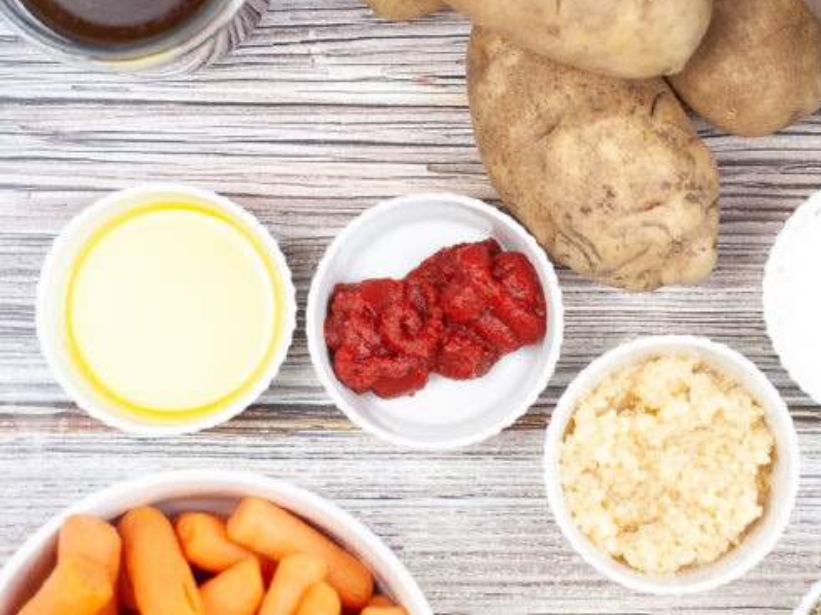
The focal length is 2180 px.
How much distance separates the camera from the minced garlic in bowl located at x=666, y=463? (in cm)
67.5 cm

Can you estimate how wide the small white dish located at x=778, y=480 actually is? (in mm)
79 mm

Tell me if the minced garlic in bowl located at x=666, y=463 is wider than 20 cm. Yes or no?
No

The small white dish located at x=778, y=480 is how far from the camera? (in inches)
26.7 in

